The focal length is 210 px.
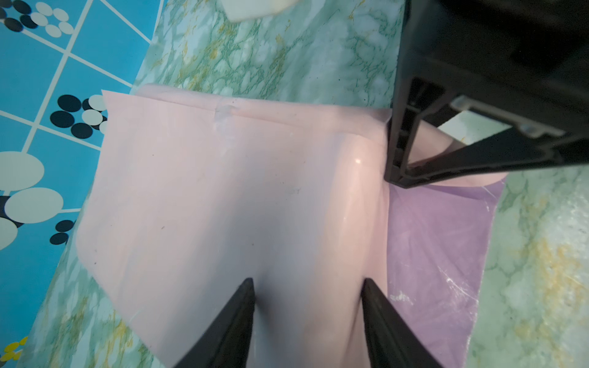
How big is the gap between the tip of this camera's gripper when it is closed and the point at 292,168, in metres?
0.053

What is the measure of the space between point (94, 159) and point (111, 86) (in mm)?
125

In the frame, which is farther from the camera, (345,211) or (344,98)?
(344,98)

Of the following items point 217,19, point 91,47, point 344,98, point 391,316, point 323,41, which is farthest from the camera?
point 91,47

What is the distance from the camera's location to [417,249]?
0.131 meters

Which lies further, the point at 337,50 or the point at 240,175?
the point at 337,50

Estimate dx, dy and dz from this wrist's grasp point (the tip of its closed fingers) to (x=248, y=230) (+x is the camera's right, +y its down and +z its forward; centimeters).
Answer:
(-2.9, -2.3, 1.1)

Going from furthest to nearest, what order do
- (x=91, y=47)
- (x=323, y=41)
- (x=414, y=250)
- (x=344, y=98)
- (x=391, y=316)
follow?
(x=91, y=47) > (x=323, y=41) > (x=344, y=98) > (x=414, y=250) > (x=391, y=316)

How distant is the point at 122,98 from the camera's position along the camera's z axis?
0.179 m

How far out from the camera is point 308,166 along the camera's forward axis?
97mm

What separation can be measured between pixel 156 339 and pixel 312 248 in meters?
0.104

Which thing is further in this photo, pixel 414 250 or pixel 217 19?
pixel 217 19

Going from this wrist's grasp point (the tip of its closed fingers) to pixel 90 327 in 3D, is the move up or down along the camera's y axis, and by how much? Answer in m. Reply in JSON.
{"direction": "down", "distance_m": 0.135}

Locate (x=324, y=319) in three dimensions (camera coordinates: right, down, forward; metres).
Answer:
(0.007, 0.052, 0.077)

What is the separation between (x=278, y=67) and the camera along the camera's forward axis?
21.8 cm

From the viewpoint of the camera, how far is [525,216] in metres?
0.117

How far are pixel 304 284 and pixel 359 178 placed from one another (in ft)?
0.150

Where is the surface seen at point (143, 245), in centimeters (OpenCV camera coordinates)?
(-10.6, 4.5, 13.3)

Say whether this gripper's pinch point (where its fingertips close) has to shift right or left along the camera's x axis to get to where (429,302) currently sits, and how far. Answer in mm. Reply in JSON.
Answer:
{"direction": "right", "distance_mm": 74}

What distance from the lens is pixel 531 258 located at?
0.113 metres

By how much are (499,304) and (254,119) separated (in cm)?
16.7

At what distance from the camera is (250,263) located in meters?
0.100

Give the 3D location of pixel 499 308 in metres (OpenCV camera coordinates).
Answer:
(0.107, 0.072, 0.114)

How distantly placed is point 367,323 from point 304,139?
0.080 m

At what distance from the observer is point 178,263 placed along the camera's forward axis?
0.118 m

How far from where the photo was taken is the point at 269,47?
22.9 centimetres

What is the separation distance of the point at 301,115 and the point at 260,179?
37 millimetres
